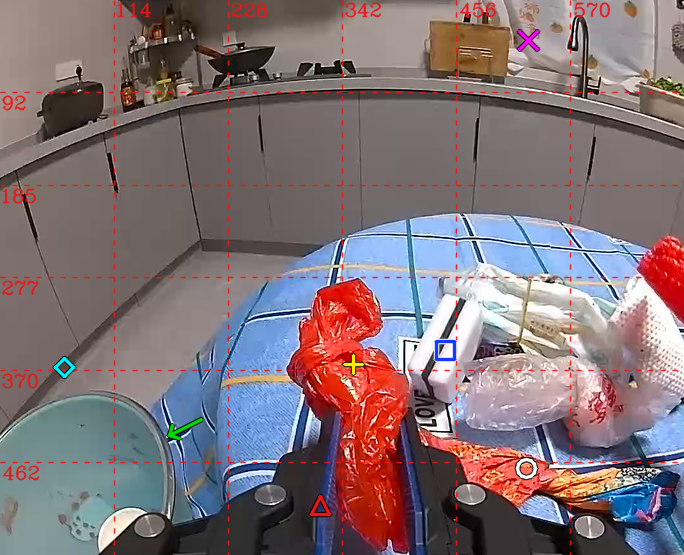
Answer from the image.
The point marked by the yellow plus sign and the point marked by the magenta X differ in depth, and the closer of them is the point marked by the yellow plus sign.
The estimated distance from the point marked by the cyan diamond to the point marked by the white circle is 147.0 cm.
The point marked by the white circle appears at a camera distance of 17.4 cm.
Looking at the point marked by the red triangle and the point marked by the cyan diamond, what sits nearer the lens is the point marked by the red triangle.
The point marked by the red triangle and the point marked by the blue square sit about 16.7 cm from each other.
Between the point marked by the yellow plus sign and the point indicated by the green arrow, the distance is 42.7 cm.
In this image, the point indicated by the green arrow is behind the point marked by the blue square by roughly 22.0 cm.
